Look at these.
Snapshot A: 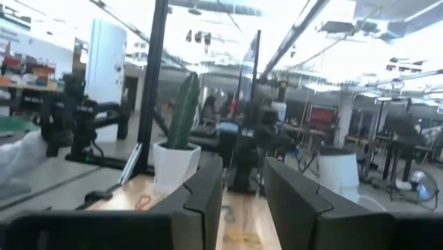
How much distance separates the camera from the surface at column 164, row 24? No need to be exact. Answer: 0.8 m.
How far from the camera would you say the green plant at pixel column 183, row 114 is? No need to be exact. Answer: 0.7 m.
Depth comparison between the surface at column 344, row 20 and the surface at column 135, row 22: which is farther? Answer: The surface at column 135, row 22.
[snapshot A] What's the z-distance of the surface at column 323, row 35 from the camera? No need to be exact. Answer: 4.0 m.
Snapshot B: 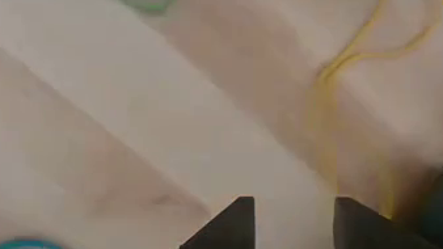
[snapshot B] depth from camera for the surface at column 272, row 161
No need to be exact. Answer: 0.2 m.
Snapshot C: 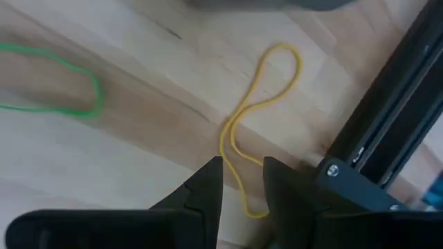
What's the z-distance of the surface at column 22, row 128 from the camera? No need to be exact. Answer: 0.1 m.
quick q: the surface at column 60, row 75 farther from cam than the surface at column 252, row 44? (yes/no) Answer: No.
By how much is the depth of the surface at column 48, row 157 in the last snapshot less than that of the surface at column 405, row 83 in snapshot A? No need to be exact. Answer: 4.2 m.
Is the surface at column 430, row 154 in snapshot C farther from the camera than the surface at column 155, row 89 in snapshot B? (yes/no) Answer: Yes.
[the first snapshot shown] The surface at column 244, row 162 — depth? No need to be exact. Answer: 0.8 m.
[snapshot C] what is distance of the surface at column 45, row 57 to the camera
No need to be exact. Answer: 0.1 m.
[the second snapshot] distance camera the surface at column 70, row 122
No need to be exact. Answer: 0.2 m.
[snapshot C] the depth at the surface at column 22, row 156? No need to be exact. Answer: 0.1 m.
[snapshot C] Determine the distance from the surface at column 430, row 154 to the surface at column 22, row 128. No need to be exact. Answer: 0.3 m.
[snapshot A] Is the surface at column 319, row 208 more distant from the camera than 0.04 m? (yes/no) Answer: Yes.
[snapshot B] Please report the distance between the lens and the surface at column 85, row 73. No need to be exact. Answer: 0.2 m.
